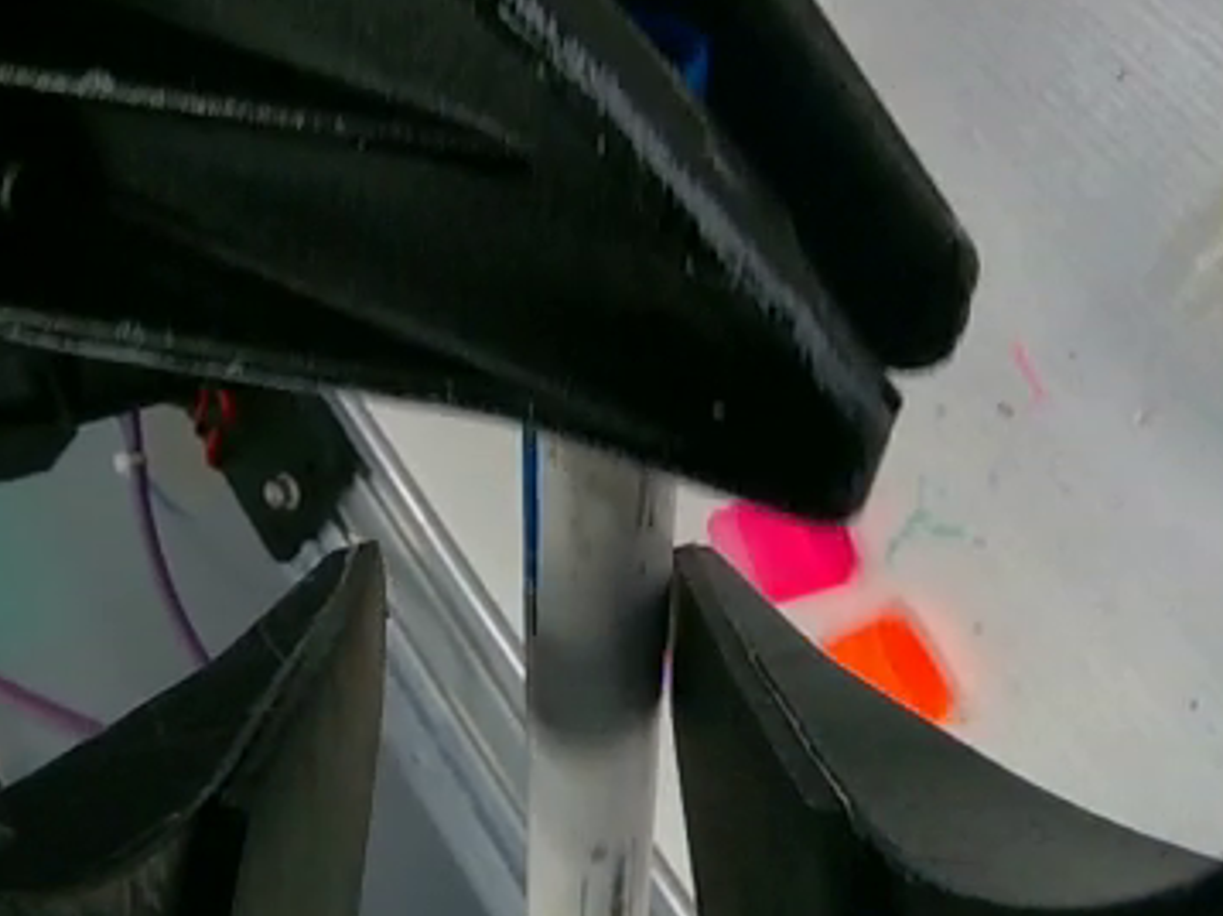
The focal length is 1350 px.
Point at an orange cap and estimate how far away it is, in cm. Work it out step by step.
Position in the image: (893, 654)
Edge pixels: (862, 629), (955, 691)
Size in pixels = √((955 − 862)² + (691 − 629)²) = 112 px
Real size ≈ 2.6 cm
Distance from the camera = focal length × real size / size in pixels = 1350 × 2.6 / 112 = 31.3 cm
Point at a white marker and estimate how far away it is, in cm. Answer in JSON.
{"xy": [596, 569], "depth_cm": 12.7}
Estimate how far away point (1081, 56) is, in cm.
25.5
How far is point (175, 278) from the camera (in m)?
0.110
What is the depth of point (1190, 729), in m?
0.265
